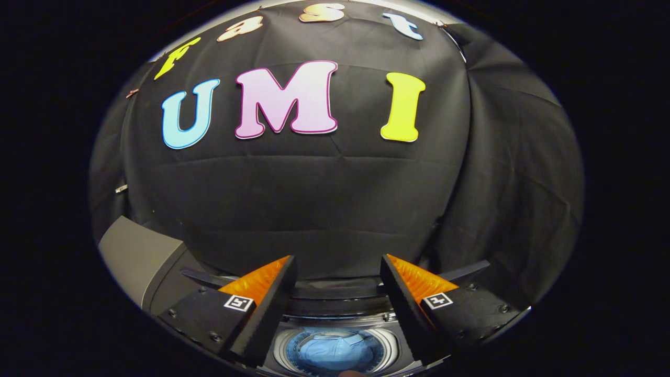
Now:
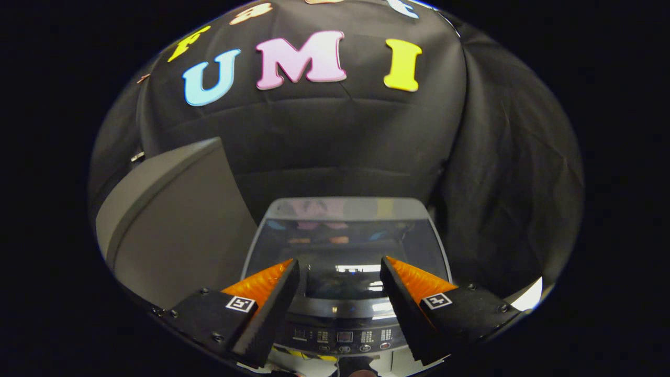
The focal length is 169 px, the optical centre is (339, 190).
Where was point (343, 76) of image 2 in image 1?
[333, 127]
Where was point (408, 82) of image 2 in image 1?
[408, 131]
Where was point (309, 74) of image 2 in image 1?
[293, 123]
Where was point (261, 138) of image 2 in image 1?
[241, 197]
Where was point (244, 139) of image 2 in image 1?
[223, 195]
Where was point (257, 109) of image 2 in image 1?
[236, 163]
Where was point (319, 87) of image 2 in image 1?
[305, 141]
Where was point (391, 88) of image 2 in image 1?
[387, 140]
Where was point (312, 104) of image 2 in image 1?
[297, 162]
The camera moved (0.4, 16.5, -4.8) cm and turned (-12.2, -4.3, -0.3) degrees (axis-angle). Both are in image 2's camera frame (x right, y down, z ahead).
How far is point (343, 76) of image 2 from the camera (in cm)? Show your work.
Match in image 1: (333, 127)
Lens distortion: too large to triangulate
Estimated depth ≈ 50.6 cm
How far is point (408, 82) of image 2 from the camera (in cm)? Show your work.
Match in image 1: (408, 131)
Lens distortion: too large to triangulate
Estimated depth ≈ 50.9 cm
